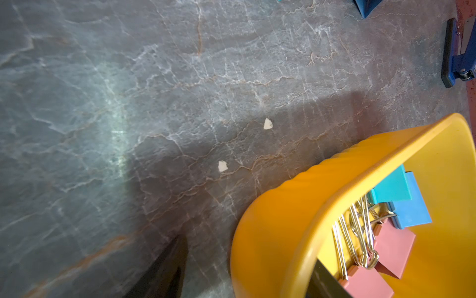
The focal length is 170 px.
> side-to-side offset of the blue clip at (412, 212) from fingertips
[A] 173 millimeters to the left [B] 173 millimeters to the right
[B]
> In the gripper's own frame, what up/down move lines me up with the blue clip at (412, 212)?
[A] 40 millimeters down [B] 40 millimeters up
[A]
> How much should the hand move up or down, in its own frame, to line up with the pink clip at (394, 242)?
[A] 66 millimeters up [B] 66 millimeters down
[B]
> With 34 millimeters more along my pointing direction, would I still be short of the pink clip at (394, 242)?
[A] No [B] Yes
[B]
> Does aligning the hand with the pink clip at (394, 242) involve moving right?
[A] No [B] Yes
[B]
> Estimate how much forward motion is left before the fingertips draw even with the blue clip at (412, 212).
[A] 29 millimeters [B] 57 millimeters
[B]
